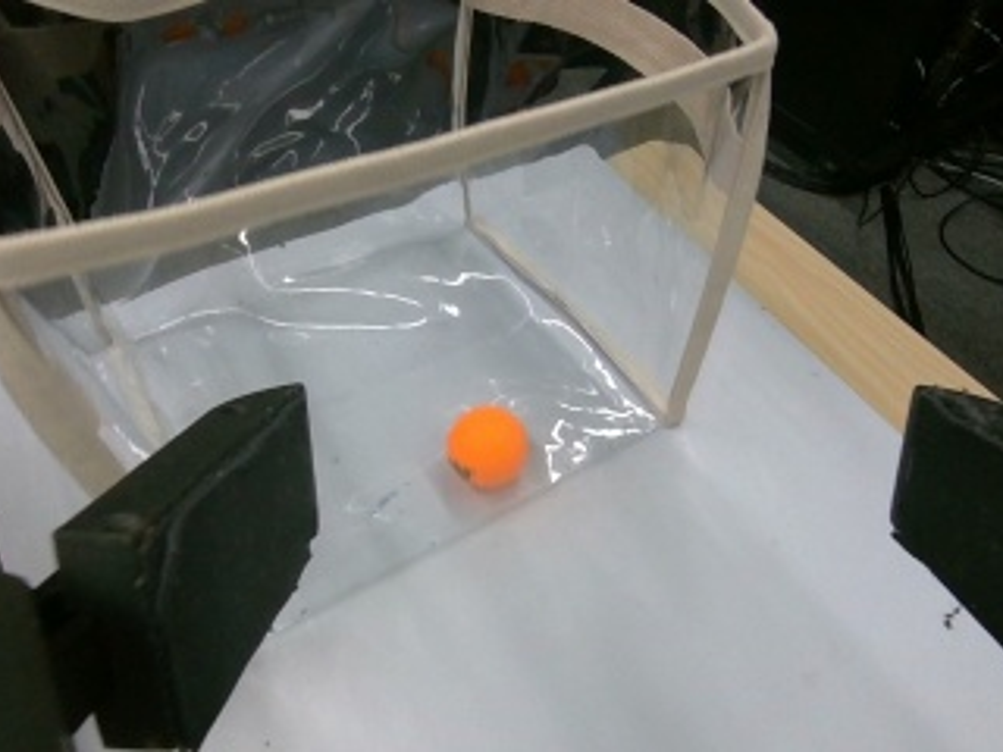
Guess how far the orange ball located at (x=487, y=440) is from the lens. 32.8 cm.
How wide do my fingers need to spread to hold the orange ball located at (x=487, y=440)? 4.0 cm.
